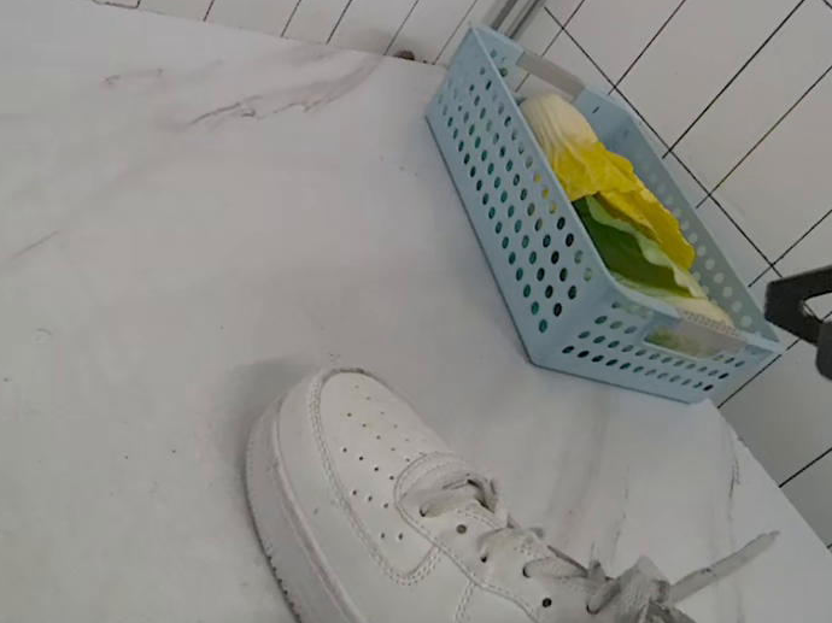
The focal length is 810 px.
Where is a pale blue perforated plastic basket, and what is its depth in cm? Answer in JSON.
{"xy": [608, 334], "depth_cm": 51.9}
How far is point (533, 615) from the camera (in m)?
0.278
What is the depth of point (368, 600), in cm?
29.3
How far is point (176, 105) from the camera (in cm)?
47.8
